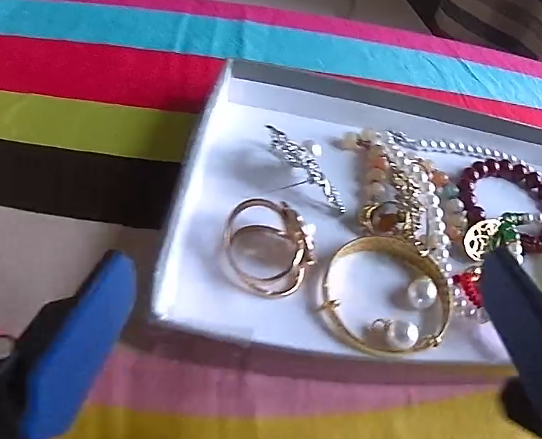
Measured from the camera, the spot at (253, 51) is 32.2 cm away.
In the real scene, the spot at (253, 51) and the spot at (169, 392) are separated by 25.3 cm, point to point.
The distance separating the spot at (222, 45) and the spot at (505, 99) is roughly 25.0 cm.
